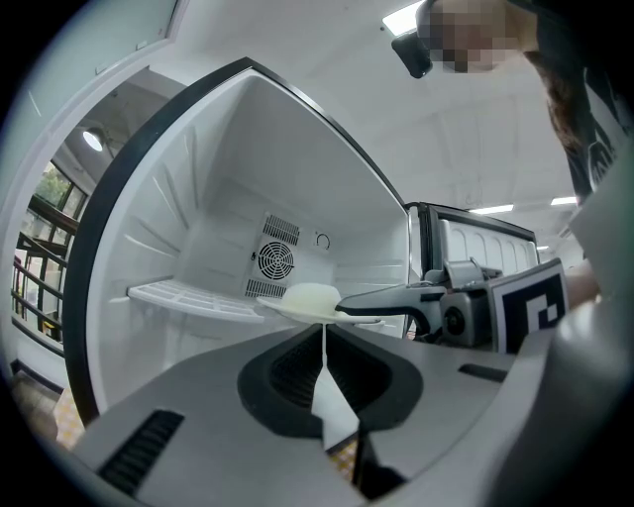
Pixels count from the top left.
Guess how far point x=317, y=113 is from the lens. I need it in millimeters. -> 147
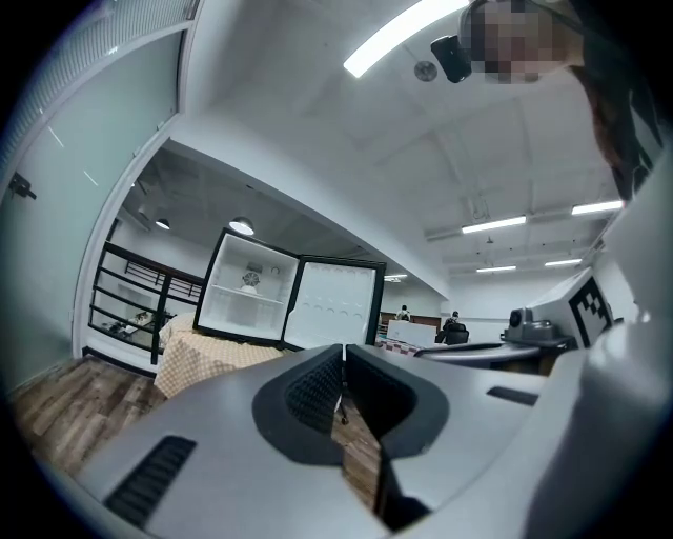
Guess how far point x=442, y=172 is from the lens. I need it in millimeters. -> 2394
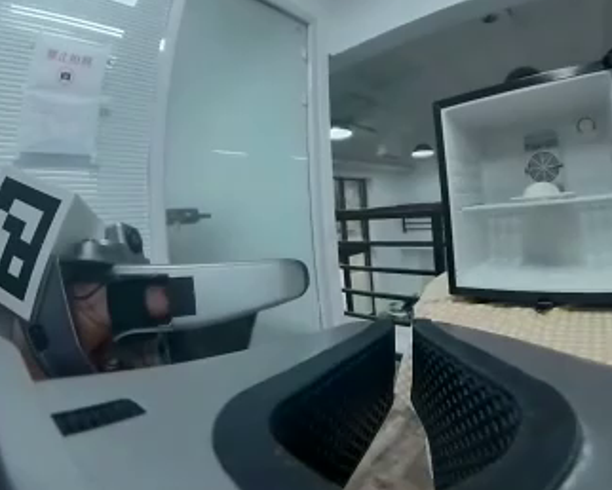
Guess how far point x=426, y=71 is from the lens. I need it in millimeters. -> 2983
